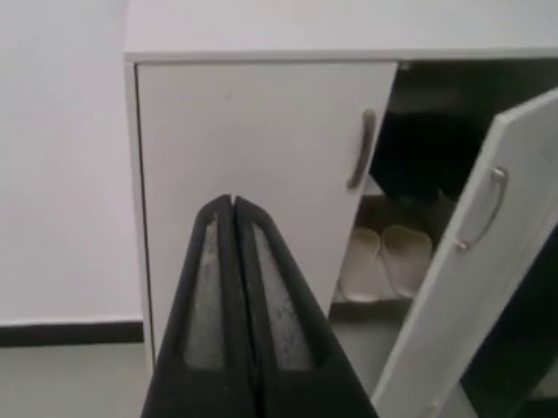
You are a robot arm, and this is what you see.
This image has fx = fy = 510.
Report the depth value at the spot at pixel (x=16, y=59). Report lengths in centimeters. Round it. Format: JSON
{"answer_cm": 64}

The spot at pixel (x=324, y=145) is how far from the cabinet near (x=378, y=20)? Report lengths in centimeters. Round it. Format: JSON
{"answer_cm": 13}

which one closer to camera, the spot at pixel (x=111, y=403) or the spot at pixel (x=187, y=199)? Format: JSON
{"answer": "spot at pixel (x=187, y=199)"}

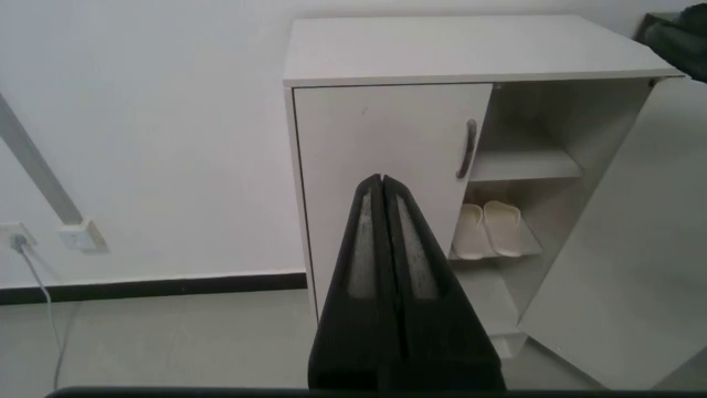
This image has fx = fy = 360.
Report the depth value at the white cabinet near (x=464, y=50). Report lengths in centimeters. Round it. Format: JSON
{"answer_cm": 46}

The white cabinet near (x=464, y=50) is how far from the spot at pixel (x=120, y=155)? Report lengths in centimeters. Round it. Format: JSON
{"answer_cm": 68}

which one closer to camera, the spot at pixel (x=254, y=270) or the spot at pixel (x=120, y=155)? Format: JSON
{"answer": "spot at pixel (x=120, y=155)"}

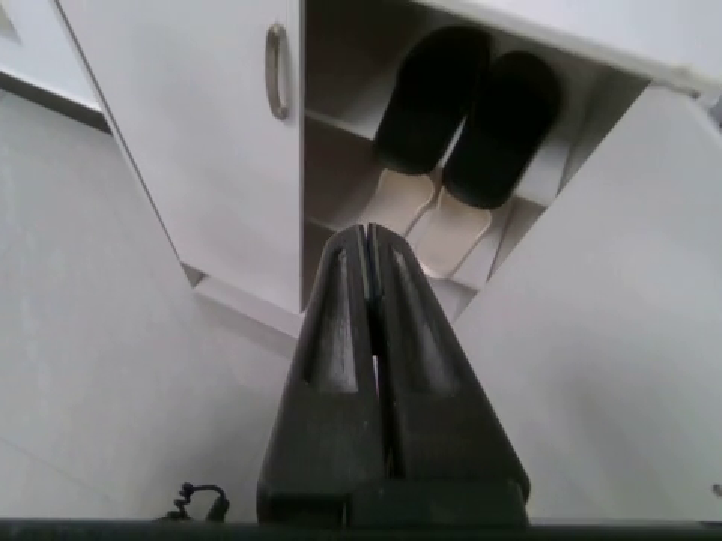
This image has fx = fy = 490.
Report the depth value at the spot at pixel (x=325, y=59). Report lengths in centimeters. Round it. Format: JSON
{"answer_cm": 59}

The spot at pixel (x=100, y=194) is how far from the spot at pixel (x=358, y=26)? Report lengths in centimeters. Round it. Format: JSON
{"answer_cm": 79}

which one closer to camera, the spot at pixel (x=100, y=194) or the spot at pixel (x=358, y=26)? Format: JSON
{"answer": "spot at pixel (x=358, y=26)"}

